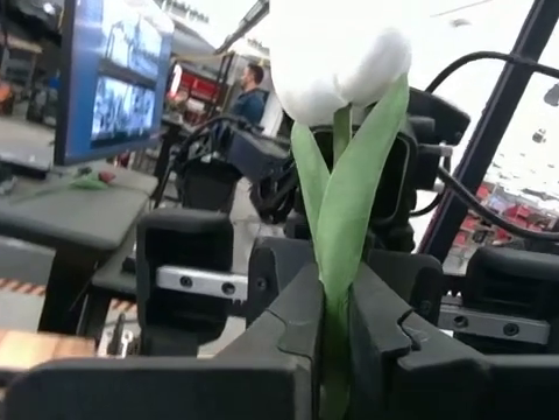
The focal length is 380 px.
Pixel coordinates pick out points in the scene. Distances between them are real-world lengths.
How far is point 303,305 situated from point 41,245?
803mm

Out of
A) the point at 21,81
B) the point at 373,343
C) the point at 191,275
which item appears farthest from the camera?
the point at 21,81

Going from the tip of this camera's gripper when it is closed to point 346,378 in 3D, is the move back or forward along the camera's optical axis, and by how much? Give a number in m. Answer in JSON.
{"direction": "back", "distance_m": 0.023}

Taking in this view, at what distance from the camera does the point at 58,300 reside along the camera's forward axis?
0.772 m

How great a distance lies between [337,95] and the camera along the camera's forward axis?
0.307 feet

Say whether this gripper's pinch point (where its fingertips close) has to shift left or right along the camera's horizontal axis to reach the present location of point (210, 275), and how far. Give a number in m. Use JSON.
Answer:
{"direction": "left", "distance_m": 0.046}

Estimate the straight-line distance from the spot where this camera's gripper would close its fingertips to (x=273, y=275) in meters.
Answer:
0.046

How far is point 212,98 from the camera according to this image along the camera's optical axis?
4629 mm

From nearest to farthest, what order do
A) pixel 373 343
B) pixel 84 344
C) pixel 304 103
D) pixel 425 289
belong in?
pixel 373 343 < pixel 304 103 < pixel 425 289 < pixel 84 344

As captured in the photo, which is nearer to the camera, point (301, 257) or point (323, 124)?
point (323, 124)

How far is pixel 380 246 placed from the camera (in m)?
0.171

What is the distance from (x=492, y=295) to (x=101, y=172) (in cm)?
110.4

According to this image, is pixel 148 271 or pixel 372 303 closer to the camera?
pixel 372 303

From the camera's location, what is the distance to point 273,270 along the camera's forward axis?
0.151 metres

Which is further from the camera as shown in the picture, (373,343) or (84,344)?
(84,344)

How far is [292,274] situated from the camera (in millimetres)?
148

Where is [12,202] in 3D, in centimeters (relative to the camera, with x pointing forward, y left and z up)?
(75.8, 52.7, 1.5)

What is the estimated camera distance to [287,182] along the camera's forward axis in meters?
0.283

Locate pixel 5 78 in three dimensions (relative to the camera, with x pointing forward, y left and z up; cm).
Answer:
(484.7, 344.7, 164.8)

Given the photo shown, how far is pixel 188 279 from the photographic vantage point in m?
0.178

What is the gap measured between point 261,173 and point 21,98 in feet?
19.075

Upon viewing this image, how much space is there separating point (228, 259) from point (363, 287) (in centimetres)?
10.8

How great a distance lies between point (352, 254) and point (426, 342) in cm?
3.3

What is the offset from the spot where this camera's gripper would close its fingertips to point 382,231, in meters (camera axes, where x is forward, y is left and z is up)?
(0.065, -0.034, 0.010)

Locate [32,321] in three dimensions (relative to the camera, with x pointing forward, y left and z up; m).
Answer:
(1.883, 1.218, -0.549)

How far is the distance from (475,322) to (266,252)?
0.312 feet

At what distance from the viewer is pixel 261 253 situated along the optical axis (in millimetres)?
152
